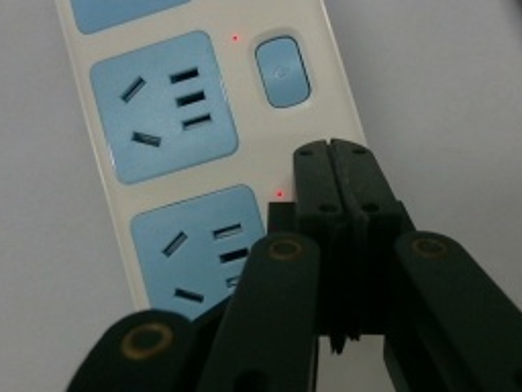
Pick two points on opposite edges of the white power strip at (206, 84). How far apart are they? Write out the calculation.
Actual size: about 7.0 cm
Edges: (84, 118), (336, 49)
Apparent size = sqrt((336 - 84)^2 + (118 - 49)^2) = 261 px
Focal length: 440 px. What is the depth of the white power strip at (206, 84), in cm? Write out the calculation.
Depth = focal length * actual size / apparent size = 440 * 7.0 / 261 = 11.8 cm
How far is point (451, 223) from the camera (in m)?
0.139
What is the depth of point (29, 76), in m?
0.152
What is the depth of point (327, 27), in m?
0.116
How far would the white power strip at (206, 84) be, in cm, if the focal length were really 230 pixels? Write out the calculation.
Depth = focal length * actual size / apparent size = 230 * 7.0 / 261 = 6.2 cm
